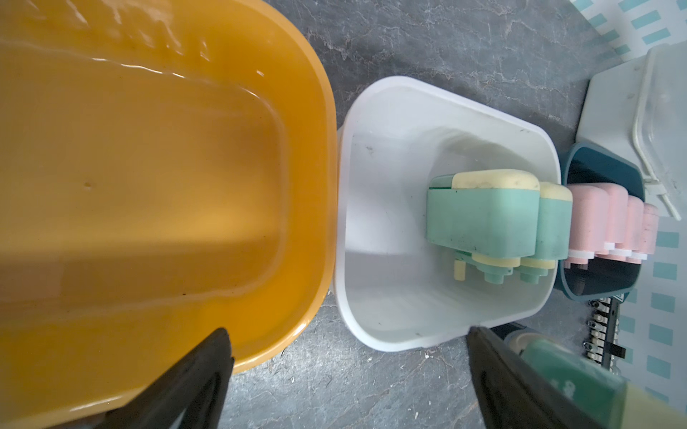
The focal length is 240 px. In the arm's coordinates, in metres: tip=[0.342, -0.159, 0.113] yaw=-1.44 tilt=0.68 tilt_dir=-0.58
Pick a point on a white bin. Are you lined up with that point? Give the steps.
White bin: at (416, 133)
Spot straight below the gripper: (316, 312)
Offset right in the picture ≈ 0.114 m
Offset up in the picture ≈ 0.118 m
Picture right, in the arm's axes = (cos(yaw), sin(yaw)) = (cos(-1.44), sin(-1.44)) = (0.130, -0.991)
Picture up, in the arm's axes = (-sin(yaw), cos(yaw)) = (0.991, 0.130)
Move = offset right * picture right + offset up * picture up = 0.114 * (0.130, -0.991) + 0.118 * (0.991, 0.130) = (0.132, -0.098) m
Target = tip + move = (0.342, -0.159) + (0.132, -0.098) = (0.474, -0.257) m
Length of the move = sqrt(0.132^2 + (-0.098)^2) = 0.164 m
Lined up (within 0.02 m)? 0.164 >= 0.02, so no
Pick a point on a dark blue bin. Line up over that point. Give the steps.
Dark blue bin: at (590, 164)
Spot straight below the gripper: (316, 312)
Offset right in the picture ≈ 0.394 m
Offset up in the picture ≈ 0.111 m
Picture right, in the arm's axes = (cos(yaw), sin(yaw)) = (cos(-1.44), sin(-1.44)) = (0.130, -0.991)
Picture up, in the arm's axes = (-sin(yaw), cos(yaw)) = (0.991, 0.130)
Move = offset right * picture right + offset up * picture up = 0.394 * (0.130, -0.991) + 0.111 * (0.991, 0.130) = (0.161, -0.376) m
Target = tip + move = (0.342, -0.159) + (0.161, -0.376) = (0.503, -0.535) m
Length of the move = sqrt(0.161^2 + (-0.376)^2) = 0.409 m
Lined up already (within 0.02 m)? 0.409 >= 0.02, so no
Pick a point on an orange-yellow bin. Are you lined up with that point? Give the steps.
Orange-yellow bin: at (168, 119)
Spot straight below the gripper: (316, 312)
Offset right in the picture ≈ -0.074 m
Offset up in the picture ≈ 0.103 m
Picture right, in the arm's axes = (cos(yaw), sin(yaw)) = (cos(-1.44), sin(-1.44)) = (0.130, -0.991)
Picture up, in the arm's axes = (-sin(yaw), cos(yaw)) = (0.991, 0.130)
Move = offset right * picture right + offset up * picture up = -0.074 * (0.130, -0.991) + 0.103 * (0.991, 0.130) = (0.092, 0.087) m
Target = tip + move = (0.342, -0.159) + (0.092, 0.087) = (0.434, -0.072) m
Length of the move = sqrt(0.092^2 + 0.087^2) = 0.127 m
Lined up (within 0.02 m)? 0.127 >= 0.02, so no
